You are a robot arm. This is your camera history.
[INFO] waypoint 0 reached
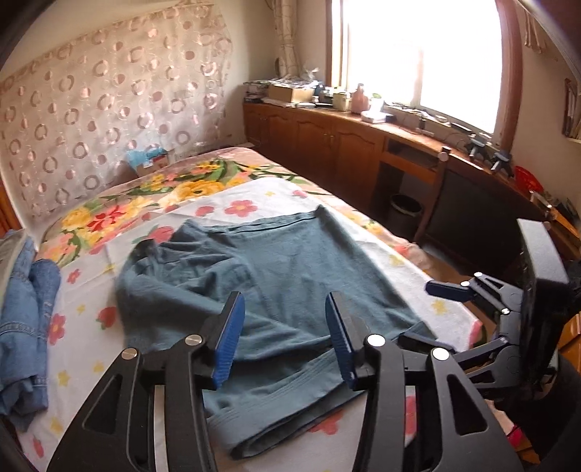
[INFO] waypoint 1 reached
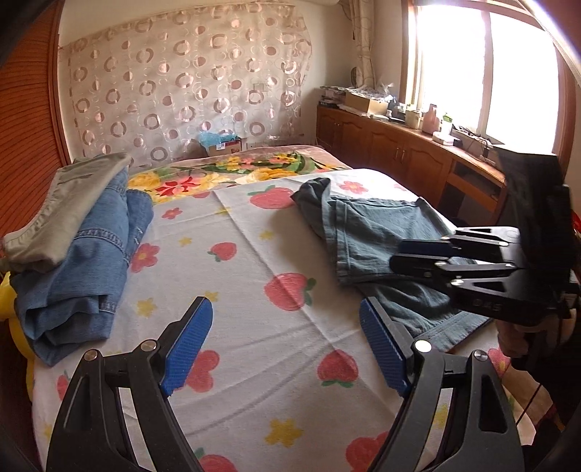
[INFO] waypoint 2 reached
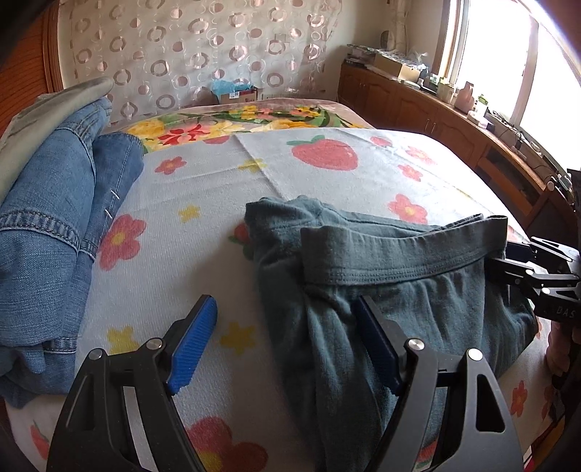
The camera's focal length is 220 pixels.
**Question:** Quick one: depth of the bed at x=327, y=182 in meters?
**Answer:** 0.20 m or so.

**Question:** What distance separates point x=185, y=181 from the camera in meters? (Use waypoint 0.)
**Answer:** It's roughly 1.04 m from the lens.

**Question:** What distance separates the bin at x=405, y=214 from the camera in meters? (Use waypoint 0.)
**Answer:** I'd say 1.26 m.

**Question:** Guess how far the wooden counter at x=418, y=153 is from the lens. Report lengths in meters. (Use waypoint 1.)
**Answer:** It's 1.15 m away.

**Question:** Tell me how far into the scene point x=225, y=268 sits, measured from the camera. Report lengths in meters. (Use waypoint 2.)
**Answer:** Maybe 0.14 m.

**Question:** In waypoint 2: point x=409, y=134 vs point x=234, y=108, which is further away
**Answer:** Point x=234, y=108 sits farther back.

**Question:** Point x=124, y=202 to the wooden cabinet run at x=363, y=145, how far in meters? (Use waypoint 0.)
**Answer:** That's roughly 1.35 m.

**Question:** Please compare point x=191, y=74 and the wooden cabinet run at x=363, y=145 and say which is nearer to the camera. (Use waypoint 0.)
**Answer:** That's the wooden cabinet run at x=363, y=145.

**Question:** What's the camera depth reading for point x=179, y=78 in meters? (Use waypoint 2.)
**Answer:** 1.23 m.

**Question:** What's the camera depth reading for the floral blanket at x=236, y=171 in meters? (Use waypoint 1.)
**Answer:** The camera is 1.10 m from the floral blanket at x=236, y=171.

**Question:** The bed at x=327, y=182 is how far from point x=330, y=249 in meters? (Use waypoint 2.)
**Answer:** roughly 0.11 m

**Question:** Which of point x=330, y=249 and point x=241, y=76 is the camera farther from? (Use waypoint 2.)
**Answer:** Probably point x=241, y=76.

